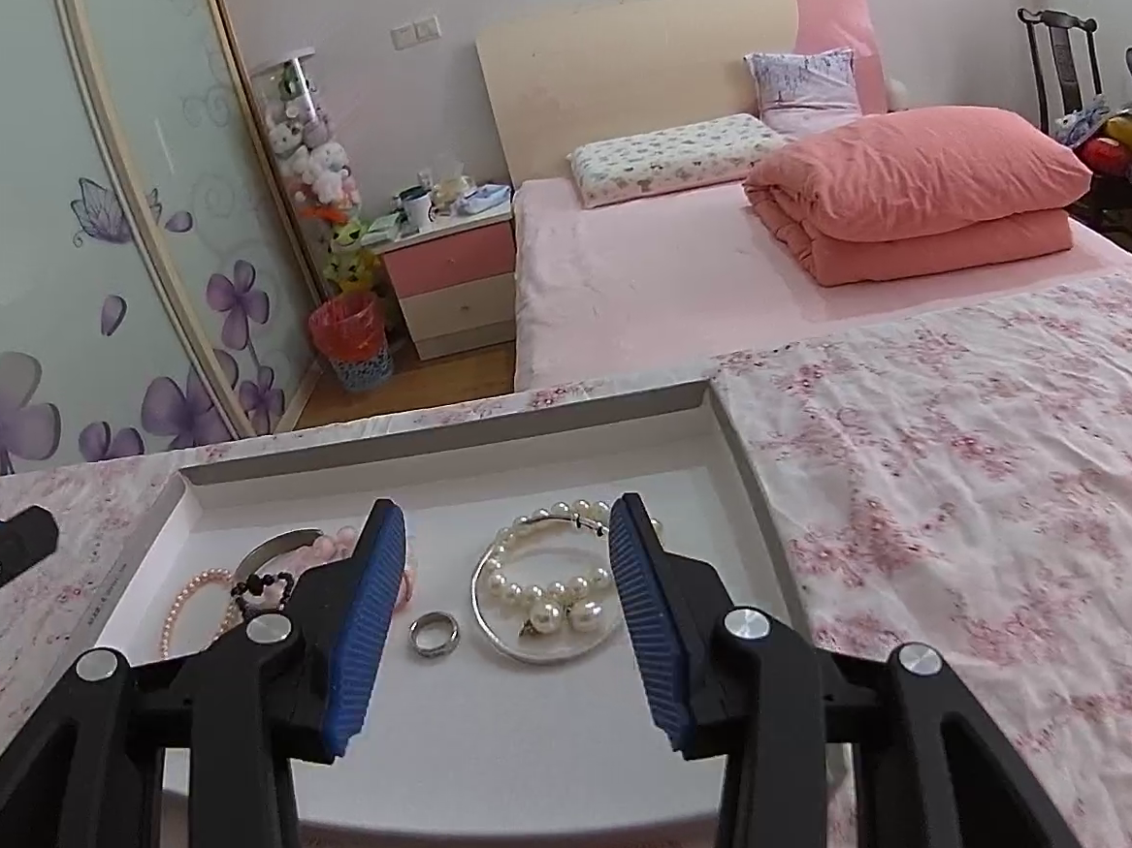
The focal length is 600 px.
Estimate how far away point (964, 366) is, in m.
0.281
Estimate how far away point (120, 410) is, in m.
1.210
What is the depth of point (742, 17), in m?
1.752
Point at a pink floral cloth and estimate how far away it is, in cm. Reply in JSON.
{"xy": [986, 526], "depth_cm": 19.1}
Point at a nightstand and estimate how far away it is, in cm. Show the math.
Location: (452, 276)
Edges: (440, 219), (473, 348)
Size in the image = √((473 - 440)² + (348 - 219)²) = 133 px
Real size ≈ 46.5 cm
Depth = focal length · real size / size in the image = 600 · 46.5 / 133 = 209.8 cm
